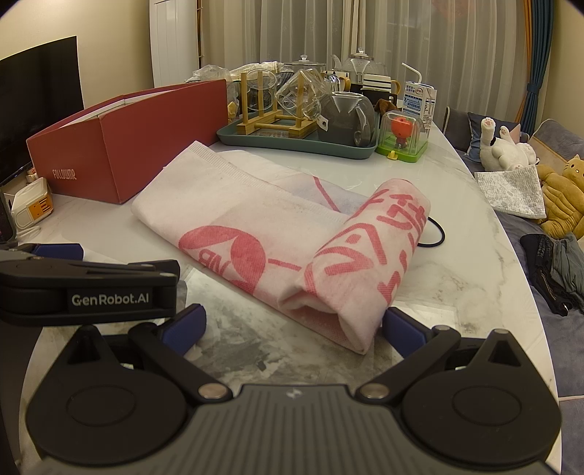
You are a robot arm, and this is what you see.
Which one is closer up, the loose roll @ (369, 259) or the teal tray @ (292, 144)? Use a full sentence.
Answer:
Comparing how far the loose roll @ (369, 259) and the teal tray @ (292, 144) are from the camera, the nearer is the loose roll.
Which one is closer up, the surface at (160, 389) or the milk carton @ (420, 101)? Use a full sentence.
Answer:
Comparing how far the surface at (160, 389) and the milk carton @ (420, 101) are from the camera, the nearer is the surface at (160, 389).
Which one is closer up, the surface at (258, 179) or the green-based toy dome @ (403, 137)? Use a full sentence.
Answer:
Comparing how far the surface at (258, 179) and the green-based toy dome @ (403, 137) are from the camera, the nearer is the surface at (258, 179).
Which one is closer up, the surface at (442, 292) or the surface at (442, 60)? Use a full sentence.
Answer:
Comparing how far the surface at (442, 292) and the surface at (442, 60) are from the camera, the nearer is the surface at (442, 292).
